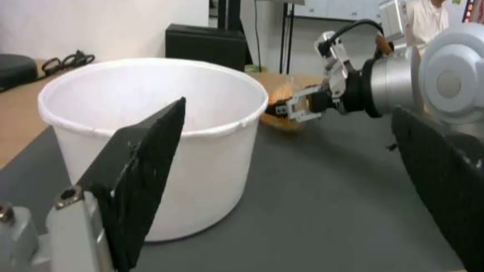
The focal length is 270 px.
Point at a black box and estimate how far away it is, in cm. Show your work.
Pixel: (206, 44)
Edge pixels: (165, 37), (246, 52)
Size in pixels = √((246 - 165)² + (52 - 37)²) = 82 px
Real size ≈ 20.5 cm
Distance = focal length × real size / size in pixels = 270 × 20.5 / 82 = 67.5 cm
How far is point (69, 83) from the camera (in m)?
0.303
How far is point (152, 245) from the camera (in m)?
0.256
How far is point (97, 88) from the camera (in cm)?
34.1
